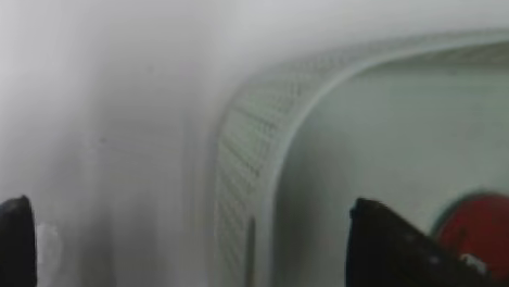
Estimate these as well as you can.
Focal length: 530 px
The lateral shift required before the jaws line up with the cola at <483, 228> is one hundred fifteen millimetres right.
